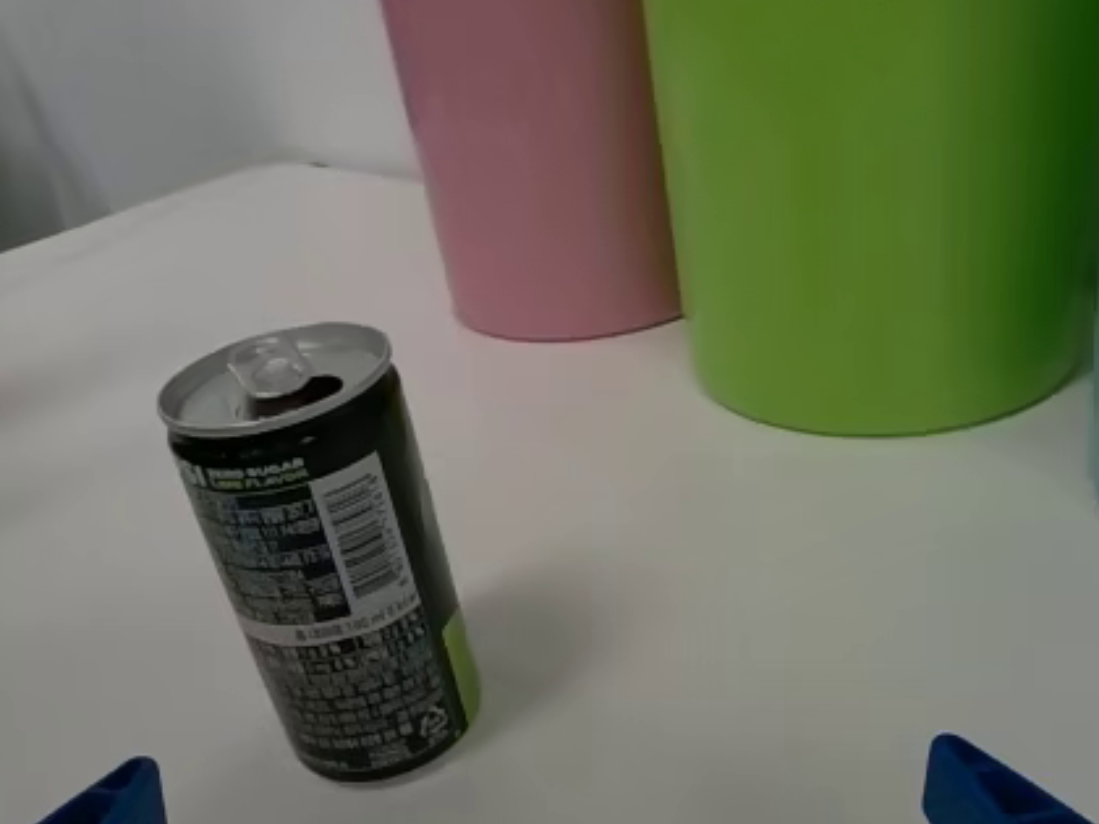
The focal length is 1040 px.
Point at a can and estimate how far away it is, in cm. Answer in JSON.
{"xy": [331, 548], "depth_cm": 22.1}
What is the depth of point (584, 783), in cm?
24.6
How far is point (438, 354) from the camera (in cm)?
49.2
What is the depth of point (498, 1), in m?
0.400
